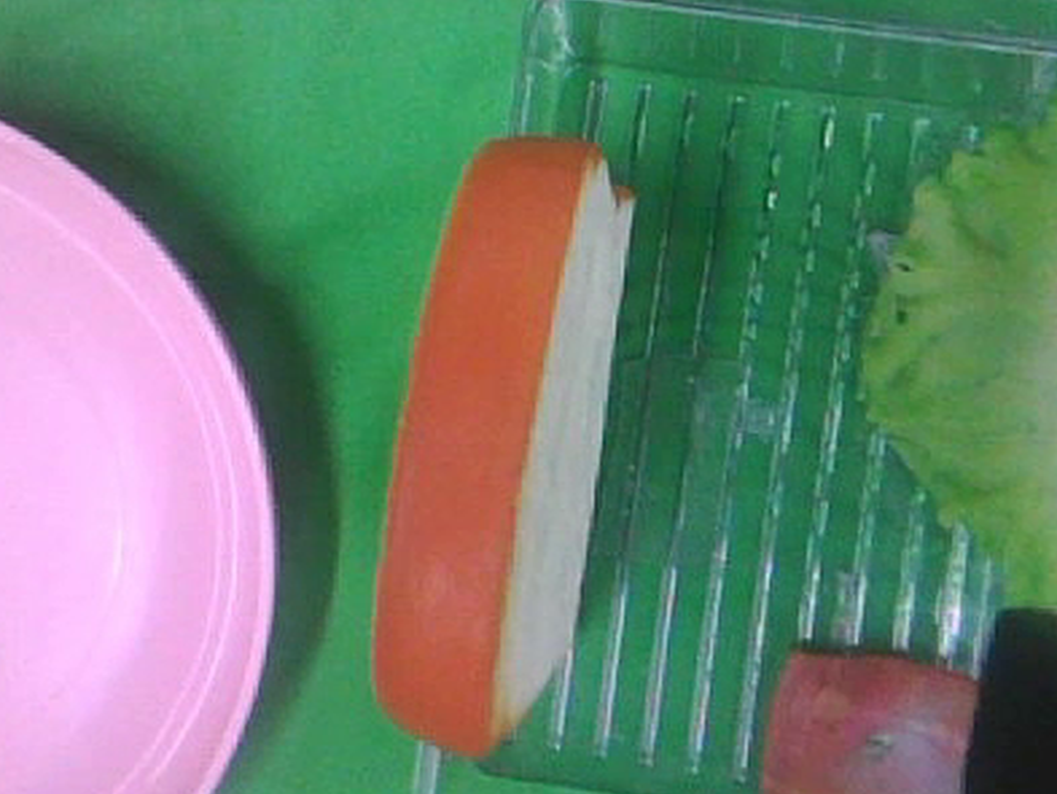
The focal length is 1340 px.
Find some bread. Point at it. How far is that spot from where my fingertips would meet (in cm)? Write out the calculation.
Where the fingertips would meet: at (481, 704), depth ≈ 12.0 cm
Bread: at (506, 429), depth ≈ 19.4 cm
Ahead = object depth − fingertip depth = 19.4 − 12.0 = 7.4 cm
Right of the fingertips ≈ 0.4 cm
Down from the fingertips ≈ -2.0 cm
Total distance = √(ahead² + right² + down²) = √(7.4² + 0.4² + (-2.0)²) = 7.7 cm
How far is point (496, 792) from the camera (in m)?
0.33
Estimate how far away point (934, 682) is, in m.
0.31
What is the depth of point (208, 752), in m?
0.31
